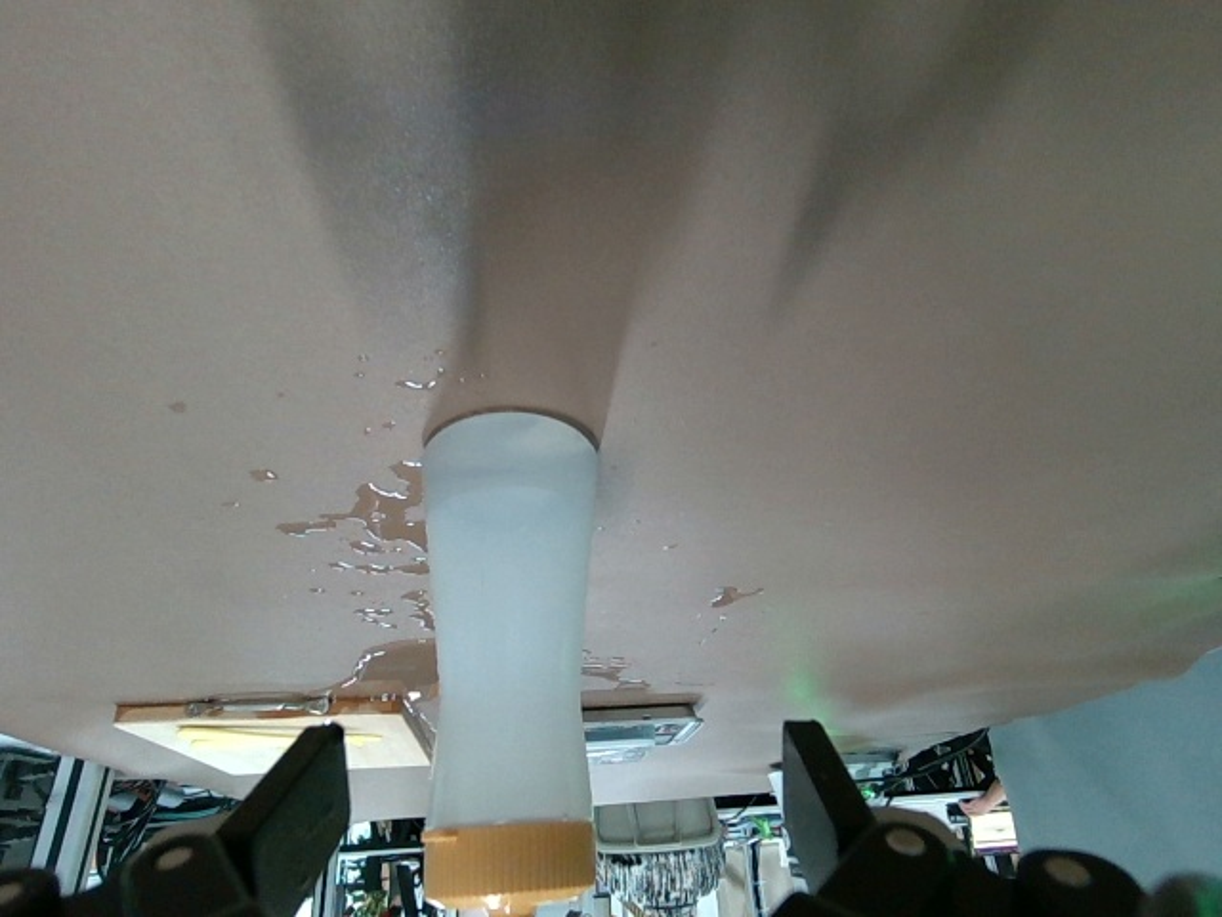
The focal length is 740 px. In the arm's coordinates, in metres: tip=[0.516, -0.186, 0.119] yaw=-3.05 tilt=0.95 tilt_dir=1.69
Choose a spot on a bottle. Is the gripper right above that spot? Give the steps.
Bottle: at (505, 688)
Going straight down, the gripper lands at: (559, 295)
Offset right in the picture ≈ -0.024 m
Offset up in the picture ≈ -0.071 m
Picture right, in the arm's axes = (cos(yaw), sin(yaw)) = (cos(-3.05), sin(-3.05)) = (-0.996, -0.091)
Picture up, in the arm's axes = (-sin(yaw), cos(yaw)) = (0.091, -0.996)
Move = offset right × picture right + offset up × picture up = -0.024 × (-0.996, -0.091) + (-0.071) × (0.091, -0.996) = (0.017, 0.073) m
Goal = tip + move = (0.516, -0.186) + (0.017, 0.073) = (0.533, -0.113) m
Distance to move = √(0.017² + 0.073²) = 0.075 m
Lined up (within 0.02 m)? 0.075 ≥ 0.02, so no
